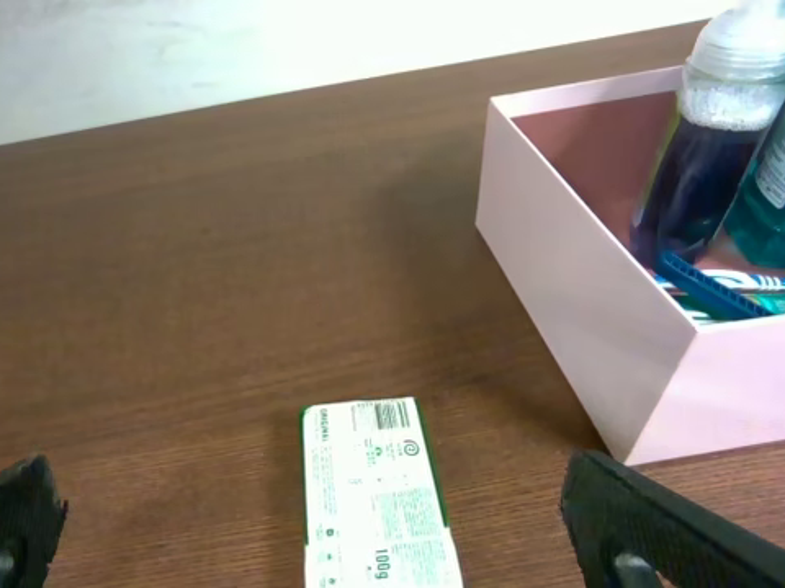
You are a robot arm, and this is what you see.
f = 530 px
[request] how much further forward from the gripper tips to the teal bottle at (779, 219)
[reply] Around 20 centimeters forward.
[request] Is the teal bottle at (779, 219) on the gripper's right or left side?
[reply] That's right.
